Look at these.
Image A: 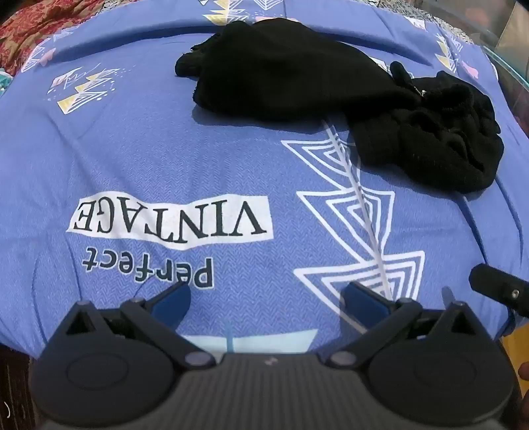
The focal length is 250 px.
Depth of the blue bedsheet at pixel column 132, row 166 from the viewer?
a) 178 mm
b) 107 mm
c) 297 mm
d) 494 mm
a) 178 mm
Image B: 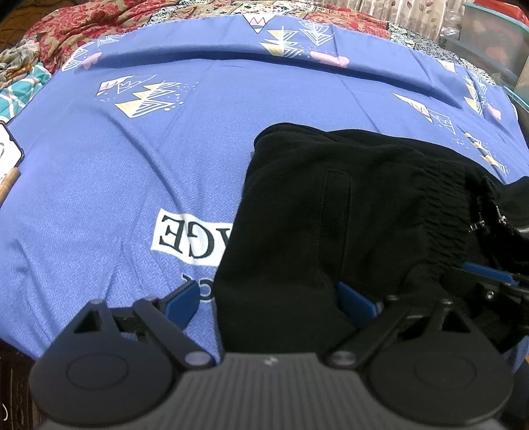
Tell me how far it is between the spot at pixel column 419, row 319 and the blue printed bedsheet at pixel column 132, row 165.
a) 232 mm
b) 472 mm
a) 232 mm
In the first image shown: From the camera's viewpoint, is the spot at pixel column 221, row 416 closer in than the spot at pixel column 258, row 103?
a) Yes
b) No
a) Yes
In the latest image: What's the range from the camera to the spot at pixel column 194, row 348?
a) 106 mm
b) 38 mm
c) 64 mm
c) 64 mm
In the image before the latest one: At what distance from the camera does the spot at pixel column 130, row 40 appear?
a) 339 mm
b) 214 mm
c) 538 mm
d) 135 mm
a) 339 mm
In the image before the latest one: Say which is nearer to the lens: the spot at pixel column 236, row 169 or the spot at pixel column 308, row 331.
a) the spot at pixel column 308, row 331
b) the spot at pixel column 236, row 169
a) the spot at pixel column 308, row 331
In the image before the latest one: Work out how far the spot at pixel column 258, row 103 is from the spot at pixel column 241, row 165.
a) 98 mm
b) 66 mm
b) 66 mm
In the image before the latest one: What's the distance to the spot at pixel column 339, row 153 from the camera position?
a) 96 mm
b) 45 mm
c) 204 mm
c) 204 mm
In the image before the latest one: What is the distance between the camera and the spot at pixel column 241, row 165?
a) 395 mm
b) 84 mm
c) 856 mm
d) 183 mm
d) 183 mm
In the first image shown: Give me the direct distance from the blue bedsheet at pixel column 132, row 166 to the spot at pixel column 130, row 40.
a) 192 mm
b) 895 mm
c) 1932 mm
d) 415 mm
d) 415 mm
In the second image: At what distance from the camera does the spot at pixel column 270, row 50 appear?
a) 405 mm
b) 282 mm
a) 405 mm
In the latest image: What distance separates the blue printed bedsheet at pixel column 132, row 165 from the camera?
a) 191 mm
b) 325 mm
a) 191 mm
